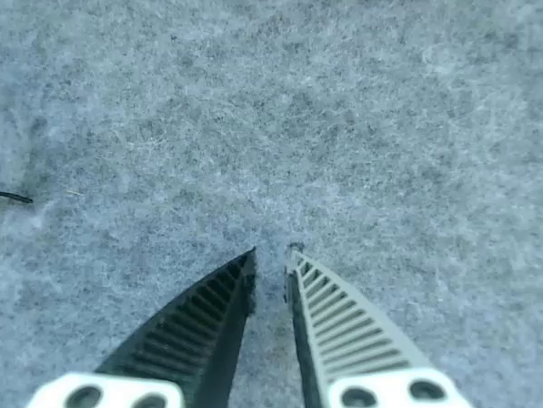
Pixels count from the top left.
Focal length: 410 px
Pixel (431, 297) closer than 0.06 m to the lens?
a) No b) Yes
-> a)
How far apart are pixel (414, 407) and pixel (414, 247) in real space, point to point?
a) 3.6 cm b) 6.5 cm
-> b)
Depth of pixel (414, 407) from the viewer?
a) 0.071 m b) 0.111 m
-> a)
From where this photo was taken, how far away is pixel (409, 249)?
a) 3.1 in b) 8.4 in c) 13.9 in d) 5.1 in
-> d)
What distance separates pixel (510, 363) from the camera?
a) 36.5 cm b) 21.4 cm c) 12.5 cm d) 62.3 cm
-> c)
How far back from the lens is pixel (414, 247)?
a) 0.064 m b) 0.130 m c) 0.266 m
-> b)
